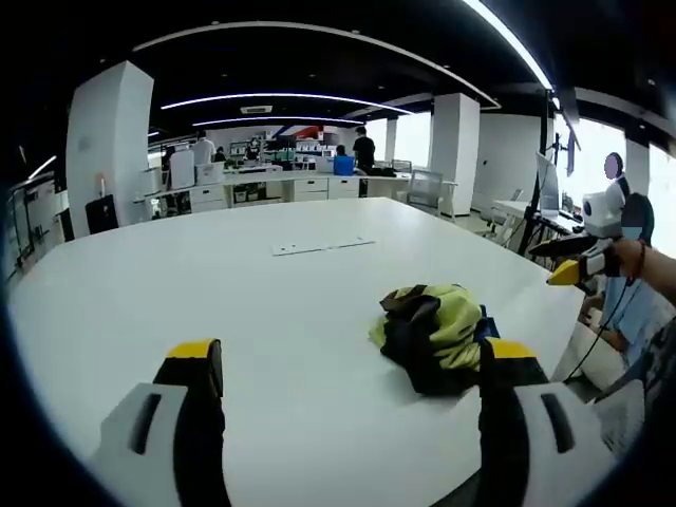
Measured from the camera, the surface at column 439, row 138 is 4.01m away.
Seen from the camera, the surface at column 362, row 155 lies at a depth of 4.59m.
In camera coordinates, the surface at column 263, row 129 has a depth of 5.84m.
The camera sees the surface at column 377, row 109 at a depth of 5.94m.
Of the surface at column 190, row 231 and the surface at column 351, row 100, the one sitting further away is the surface at column 351, row 100.
In this image, the depth of the surface at column 355, row 355 is roughly 0.28m.
